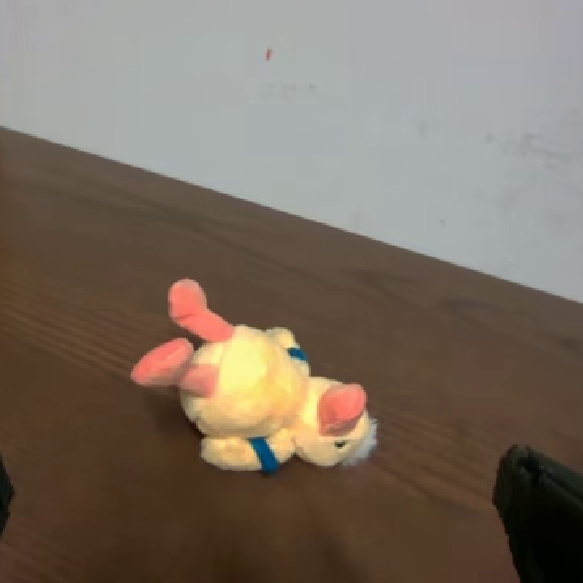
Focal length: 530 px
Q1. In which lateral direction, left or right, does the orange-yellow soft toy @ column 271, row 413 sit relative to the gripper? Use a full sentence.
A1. Compared with the jaws, the orange-yellow soft toy @ column 271, row 413 is off to the right.

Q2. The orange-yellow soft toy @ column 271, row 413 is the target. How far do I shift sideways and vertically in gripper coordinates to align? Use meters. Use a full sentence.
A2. In gripper coordinates, pointing the fingers straight at the orange-yellow soft toy @ column 271, row 413 calls for a shift of 0.012 m to the right and 0.108 m down.

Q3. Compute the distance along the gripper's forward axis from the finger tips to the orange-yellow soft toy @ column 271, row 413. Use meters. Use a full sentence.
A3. The axial distance from the jaws to the orange-yellow soft toy @ column 271, row 413 is 0.152 m.

